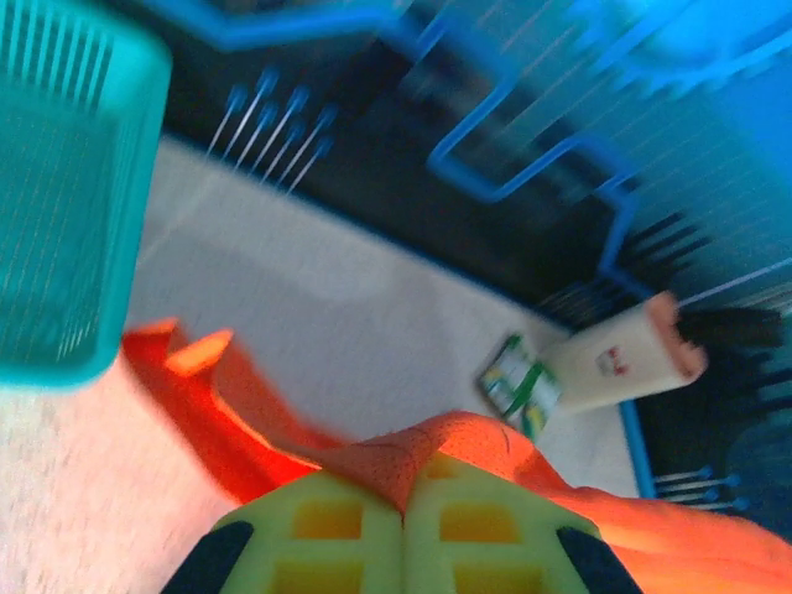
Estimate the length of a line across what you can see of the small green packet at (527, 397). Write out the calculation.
Actual size ~ 12.6 cm
Edges: (495, 356), (546, 421)
Size in pixels = sqrt((546 - 495)**2 + (421 - 356)**2) = 83 px
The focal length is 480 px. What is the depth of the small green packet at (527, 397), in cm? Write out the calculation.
Depth = focal length * actual size / size in pixels = 480 * 12.6 / 83 = 72.9 cm
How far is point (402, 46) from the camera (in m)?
0.481
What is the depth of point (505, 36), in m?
0.472
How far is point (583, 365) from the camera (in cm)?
76.6
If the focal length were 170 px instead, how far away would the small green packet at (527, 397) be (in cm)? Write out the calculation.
Depth = focal length * actual size / size in pixels = 170 * 12.6 / 83 = 25.8 cm
